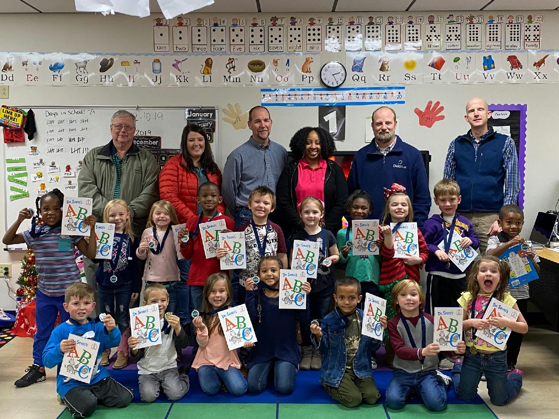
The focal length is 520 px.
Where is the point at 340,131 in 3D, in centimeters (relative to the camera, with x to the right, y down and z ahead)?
(56, -71, 474)

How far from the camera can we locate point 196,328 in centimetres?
319

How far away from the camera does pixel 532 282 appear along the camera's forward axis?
4166mm

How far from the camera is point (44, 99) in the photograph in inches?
187

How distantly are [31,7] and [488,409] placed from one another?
469 centimetres

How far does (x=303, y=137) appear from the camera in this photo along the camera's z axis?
13.0 feet

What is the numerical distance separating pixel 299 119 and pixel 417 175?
135 cm

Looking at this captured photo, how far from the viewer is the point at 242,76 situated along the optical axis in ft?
15.5

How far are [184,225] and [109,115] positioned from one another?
173 cm

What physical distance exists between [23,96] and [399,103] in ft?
11.3

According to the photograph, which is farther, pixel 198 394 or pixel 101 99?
pixel 101 99

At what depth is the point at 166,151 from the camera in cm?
474

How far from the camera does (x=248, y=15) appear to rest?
4.68 metres

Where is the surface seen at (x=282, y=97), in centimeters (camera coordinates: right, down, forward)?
(3, -101, 473)

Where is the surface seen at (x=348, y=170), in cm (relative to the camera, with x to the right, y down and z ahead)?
(62, -36, 473)

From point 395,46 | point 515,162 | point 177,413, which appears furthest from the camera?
point 395,46

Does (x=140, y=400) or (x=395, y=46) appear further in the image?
(x=395, y=46)

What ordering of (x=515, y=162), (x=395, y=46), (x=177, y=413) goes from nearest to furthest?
(x=177, y=413) < (x=515, y=162) < (x=395, y=46)

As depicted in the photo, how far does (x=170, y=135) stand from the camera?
474 cm

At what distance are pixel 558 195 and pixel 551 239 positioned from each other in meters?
0.63

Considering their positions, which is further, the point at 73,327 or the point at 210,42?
the point at 210,42

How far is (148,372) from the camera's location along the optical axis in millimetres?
3186

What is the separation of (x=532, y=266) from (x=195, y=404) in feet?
7.34
